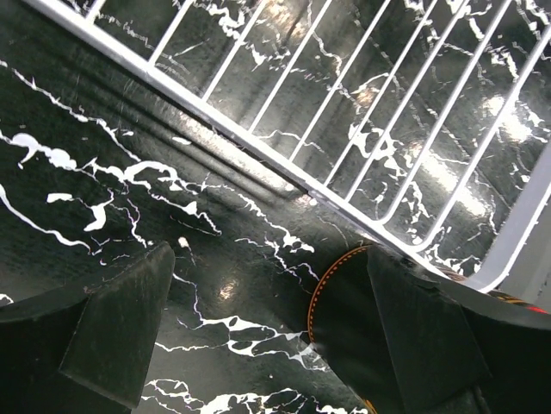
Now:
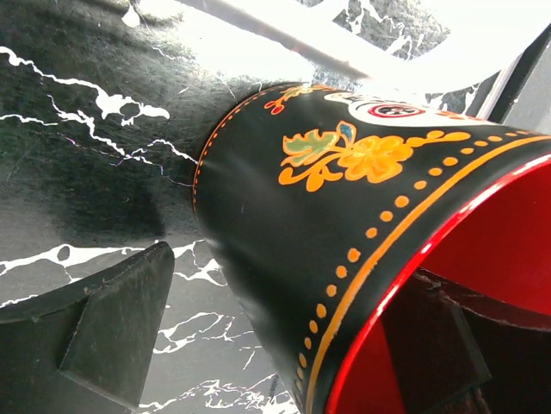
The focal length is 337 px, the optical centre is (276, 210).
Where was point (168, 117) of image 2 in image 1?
[313, 252]
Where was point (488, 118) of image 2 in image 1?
hidden
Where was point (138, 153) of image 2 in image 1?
[292, 268]
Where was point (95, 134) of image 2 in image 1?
[276, 254]
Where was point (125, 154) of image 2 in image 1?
[285, 268]
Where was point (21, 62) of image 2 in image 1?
[261, 215]
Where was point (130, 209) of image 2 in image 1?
[276, 301]
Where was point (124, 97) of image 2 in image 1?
[296, 238]
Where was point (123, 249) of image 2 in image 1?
[263, 327]
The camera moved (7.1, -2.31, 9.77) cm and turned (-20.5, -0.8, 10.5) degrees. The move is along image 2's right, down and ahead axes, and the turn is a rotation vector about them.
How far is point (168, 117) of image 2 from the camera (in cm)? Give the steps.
In image 1: (313, 252)
Lens distortion: small
With the camera's turn undone = (313, 252) rotated by (20.5, 0.8, -10.5) degrees = (315, 122)
Shift in x = 315 - 168 = 147 px
Pixels from centre = 315 - 276 = 39 px
Depth = (focal length × move right - pixels from centre × move ahead) / shift = (337 × 7.1 - 39 × 9.77) / 147 = (2392.7 - 381.03) / 147 = 2011.67 / 147 = 13.7 cm
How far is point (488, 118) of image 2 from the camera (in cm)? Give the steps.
In image 1: hidden, so can't triangulate
Depth by eye ≈ 23.0 cm
